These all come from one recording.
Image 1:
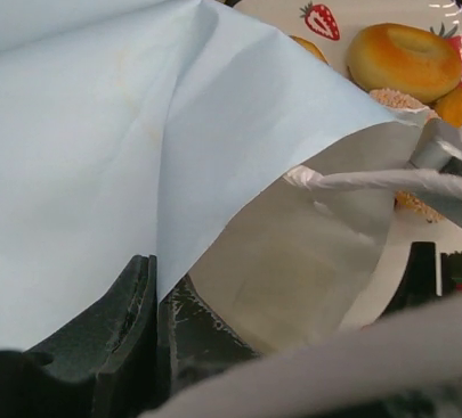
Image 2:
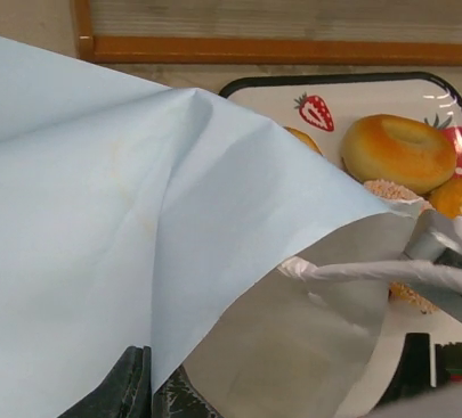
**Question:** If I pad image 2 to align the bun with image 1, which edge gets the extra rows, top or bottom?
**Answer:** bottom

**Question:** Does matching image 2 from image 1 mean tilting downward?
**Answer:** no

